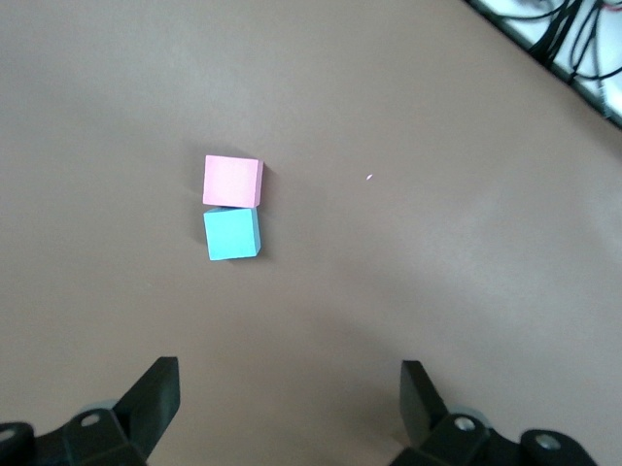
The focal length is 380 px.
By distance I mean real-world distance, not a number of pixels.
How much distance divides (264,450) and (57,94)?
1.945 ft

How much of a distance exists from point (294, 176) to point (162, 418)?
0.414 meters

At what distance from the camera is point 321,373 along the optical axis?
0.571 metres

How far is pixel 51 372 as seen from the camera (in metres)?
0.553

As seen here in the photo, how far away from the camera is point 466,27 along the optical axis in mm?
496

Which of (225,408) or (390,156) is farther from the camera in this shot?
(225,408)

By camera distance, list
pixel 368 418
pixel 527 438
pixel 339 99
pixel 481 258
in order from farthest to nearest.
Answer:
pixel 368 418 → pixel 481 258 → pixel 339 99 → pixel 527 438

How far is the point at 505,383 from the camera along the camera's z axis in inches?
23.13

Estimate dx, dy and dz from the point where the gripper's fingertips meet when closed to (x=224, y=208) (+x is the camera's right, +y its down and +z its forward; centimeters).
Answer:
(-10.9, -10.1, 34.1)

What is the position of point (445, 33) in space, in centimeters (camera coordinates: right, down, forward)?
(17.5, -27.1, 49.6)

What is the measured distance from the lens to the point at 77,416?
4.17 inches

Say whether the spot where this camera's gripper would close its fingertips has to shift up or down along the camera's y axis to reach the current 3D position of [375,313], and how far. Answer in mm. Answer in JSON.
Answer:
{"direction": "down", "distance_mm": 50}

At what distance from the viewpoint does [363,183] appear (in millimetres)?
525

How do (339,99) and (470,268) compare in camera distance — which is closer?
(339,99)

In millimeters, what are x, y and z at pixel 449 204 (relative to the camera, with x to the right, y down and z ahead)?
(193, -47, 535)

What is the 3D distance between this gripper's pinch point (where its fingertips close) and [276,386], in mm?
442

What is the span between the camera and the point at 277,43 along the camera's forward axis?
489 millimetres

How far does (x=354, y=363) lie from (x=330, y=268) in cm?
15.4

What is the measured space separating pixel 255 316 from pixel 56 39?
17.66 inches

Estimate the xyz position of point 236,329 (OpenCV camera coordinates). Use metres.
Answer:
(-0.114, 0.136, 0.553)

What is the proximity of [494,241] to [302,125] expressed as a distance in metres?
0.321

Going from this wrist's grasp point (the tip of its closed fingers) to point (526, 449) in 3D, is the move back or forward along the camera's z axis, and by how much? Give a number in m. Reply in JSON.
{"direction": "back", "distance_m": 0.069}

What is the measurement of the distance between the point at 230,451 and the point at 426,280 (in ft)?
1.328

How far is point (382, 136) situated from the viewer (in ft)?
1.689

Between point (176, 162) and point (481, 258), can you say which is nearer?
point (176, 162)

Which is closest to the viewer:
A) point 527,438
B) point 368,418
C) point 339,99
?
point 527,438

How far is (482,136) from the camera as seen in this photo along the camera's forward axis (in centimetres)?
52.1
